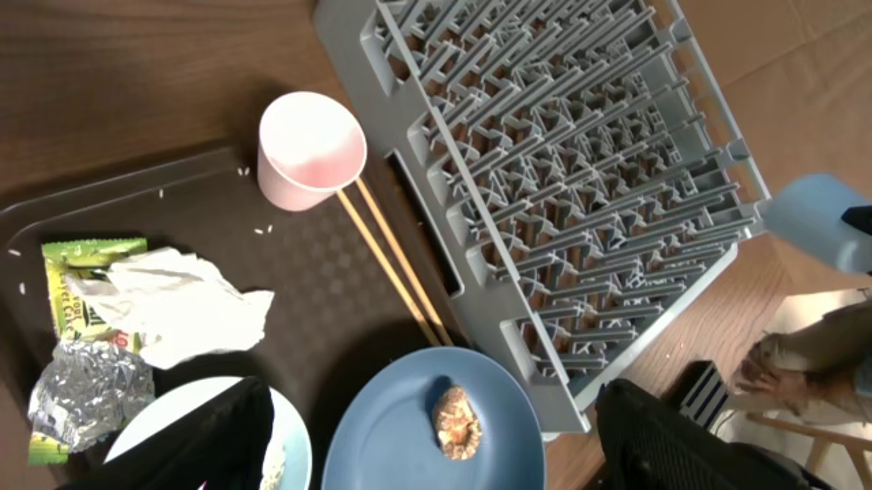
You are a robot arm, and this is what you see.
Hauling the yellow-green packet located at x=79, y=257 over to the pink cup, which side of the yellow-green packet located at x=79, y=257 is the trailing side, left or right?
left

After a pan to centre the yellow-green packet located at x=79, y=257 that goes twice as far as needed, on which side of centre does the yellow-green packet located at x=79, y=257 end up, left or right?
right

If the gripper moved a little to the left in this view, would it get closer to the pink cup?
yes

